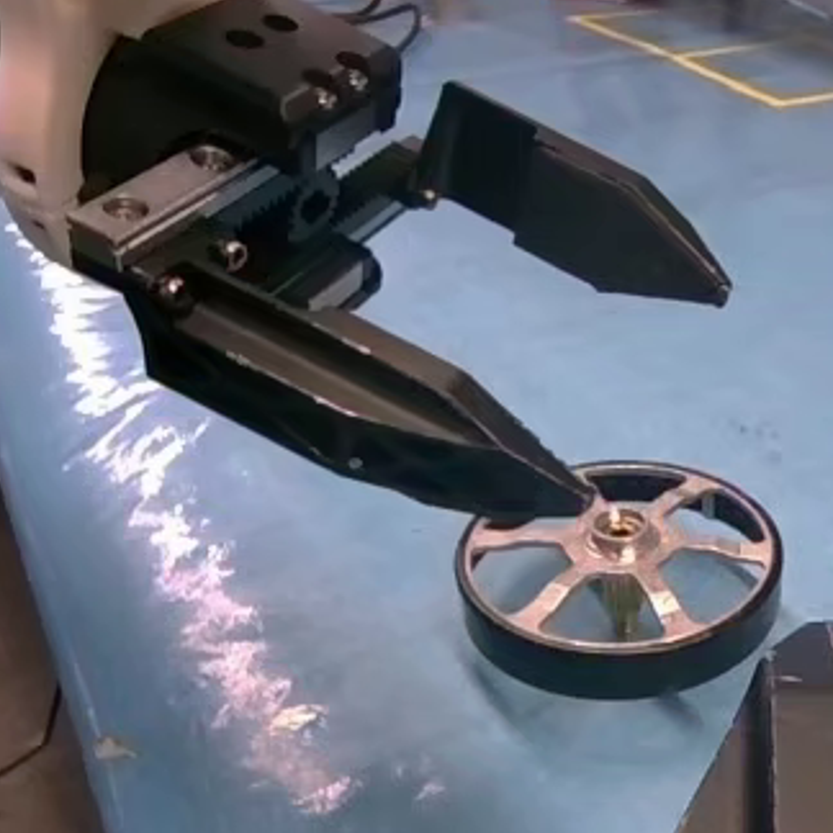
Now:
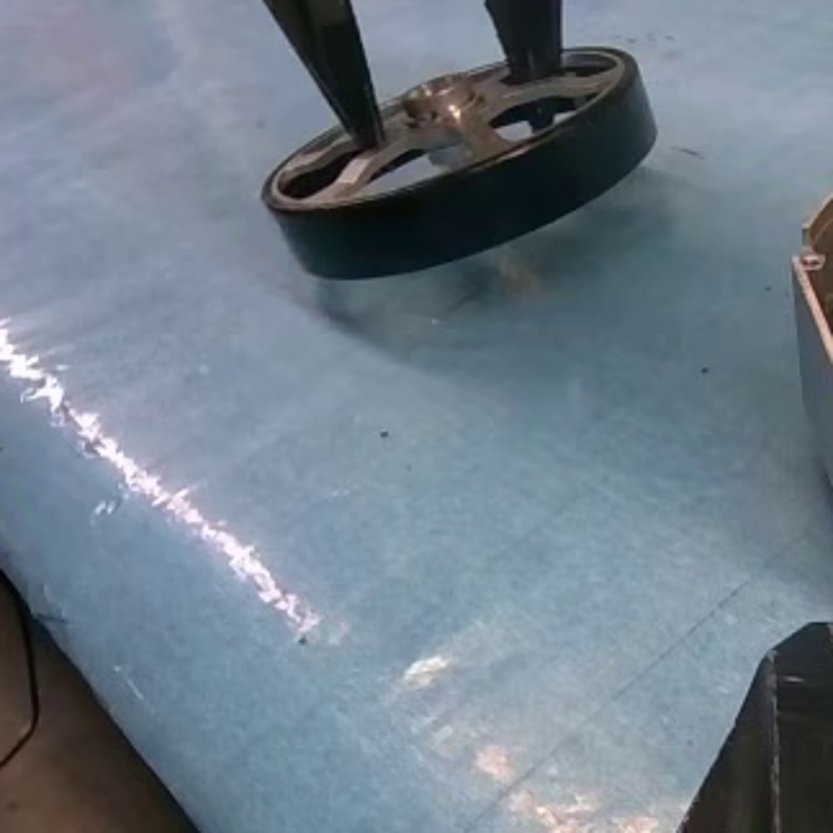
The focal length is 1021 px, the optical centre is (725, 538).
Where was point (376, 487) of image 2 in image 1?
out of view
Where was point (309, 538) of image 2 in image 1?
out of view
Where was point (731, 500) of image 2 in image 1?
out of view
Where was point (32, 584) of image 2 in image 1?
out of view
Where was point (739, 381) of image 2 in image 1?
out of view
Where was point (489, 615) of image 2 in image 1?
out of view
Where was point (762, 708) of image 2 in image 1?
on the gripper
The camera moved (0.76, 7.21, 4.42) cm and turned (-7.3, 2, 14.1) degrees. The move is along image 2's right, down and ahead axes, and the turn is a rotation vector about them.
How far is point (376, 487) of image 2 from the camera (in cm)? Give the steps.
Same point in image 1: out of view, so can't triangulate
Depth by eye ≈ 18.0 cm
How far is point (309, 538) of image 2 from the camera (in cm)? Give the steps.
Same point in image 1: out of view, so can't triangulate
Depth by eye ≈ 17.2 cm
